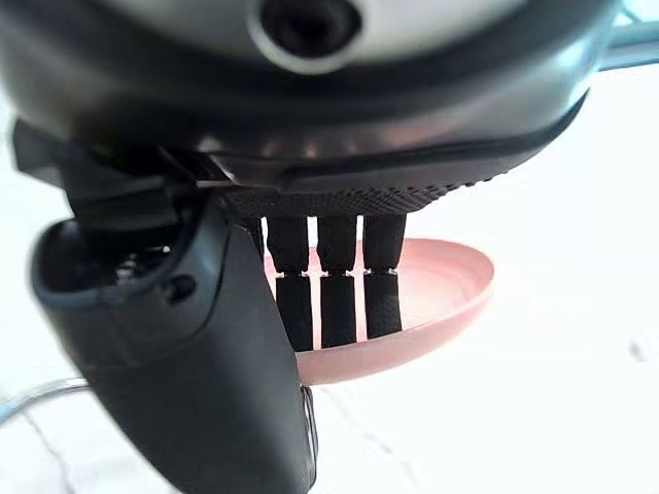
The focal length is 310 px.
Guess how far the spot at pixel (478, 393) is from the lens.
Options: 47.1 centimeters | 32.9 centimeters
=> 47.1 centimeters
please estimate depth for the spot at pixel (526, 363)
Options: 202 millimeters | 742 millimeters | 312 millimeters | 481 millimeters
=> 481 millimeters
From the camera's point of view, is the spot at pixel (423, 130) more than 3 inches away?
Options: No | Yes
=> No
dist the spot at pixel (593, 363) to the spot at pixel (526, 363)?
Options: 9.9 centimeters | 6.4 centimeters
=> 9.9 centimeters
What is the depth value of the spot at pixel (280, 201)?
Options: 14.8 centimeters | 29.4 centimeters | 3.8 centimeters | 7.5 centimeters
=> 7.5 centimeters
